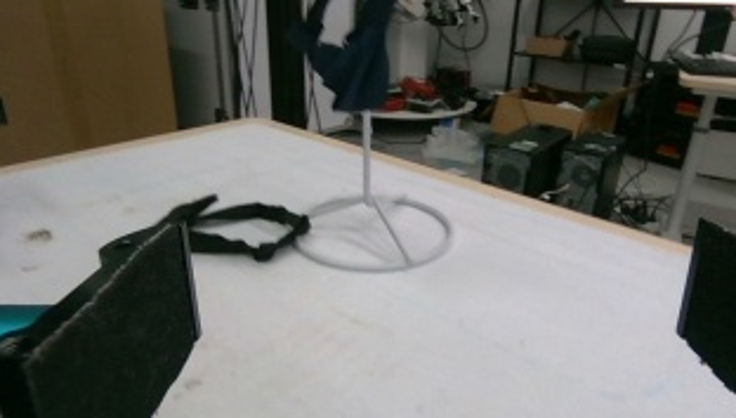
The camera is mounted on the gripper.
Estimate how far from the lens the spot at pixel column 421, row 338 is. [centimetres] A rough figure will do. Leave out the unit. 31
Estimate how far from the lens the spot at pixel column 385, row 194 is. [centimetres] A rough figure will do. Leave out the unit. 51
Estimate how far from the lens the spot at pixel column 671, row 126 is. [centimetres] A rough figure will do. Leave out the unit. 250
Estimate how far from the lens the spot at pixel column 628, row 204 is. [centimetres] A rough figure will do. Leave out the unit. 200
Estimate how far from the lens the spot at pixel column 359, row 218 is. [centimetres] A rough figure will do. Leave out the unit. 46
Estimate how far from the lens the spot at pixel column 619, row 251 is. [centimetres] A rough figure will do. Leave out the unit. 41
